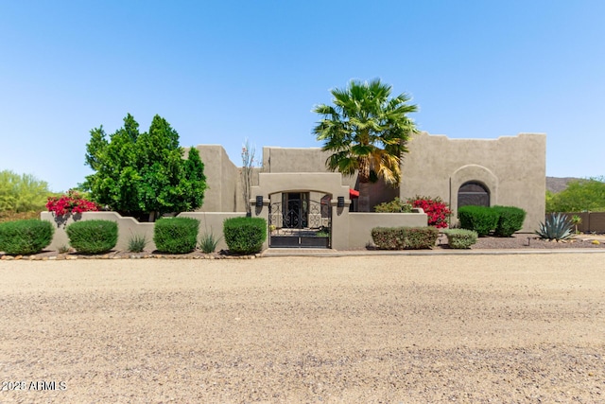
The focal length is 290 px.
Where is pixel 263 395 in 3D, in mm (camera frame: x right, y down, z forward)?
(-366, 1801, 2684)

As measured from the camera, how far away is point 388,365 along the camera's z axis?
3.17 meters

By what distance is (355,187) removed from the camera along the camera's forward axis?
19.9m

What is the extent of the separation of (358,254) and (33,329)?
28.6ft

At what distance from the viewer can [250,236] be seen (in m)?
10.1

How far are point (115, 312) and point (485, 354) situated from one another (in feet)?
18.0

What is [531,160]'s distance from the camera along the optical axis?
17.0 m

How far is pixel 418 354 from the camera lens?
11.2 ft

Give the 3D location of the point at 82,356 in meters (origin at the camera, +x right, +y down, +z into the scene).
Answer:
(-2.58, 1.81, 3.37)

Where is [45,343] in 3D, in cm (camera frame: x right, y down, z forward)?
(-329, 182, 368)

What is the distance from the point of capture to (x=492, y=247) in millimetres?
11867

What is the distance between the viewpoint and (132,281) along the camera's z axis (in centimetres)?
692

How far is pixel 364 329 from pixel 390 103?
43.8 ft

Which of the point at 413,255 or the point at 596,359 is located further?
the point at 413,255

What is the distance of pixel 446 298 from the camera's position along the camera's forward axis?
5555mm

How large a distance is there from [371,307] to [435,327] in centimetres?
114

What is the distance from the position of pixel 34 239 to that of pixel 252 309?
10.1 metres

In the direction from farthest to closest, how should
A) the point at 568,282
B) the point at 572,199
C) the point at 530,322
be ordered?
the point at 572,199 → the point at 568,282 → the point at 530,322

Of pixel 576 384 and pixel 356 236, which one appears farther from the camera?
pixel 356 236

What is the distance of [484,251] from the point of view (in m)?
10.9

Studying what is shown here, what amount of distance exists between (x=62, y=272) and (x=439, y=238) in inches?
554

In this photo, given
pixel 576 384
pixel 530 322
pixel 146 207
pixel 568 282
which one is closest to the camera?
pixel 576 384

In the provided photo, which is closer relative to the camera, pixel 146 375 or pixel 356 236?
pixel 146 375
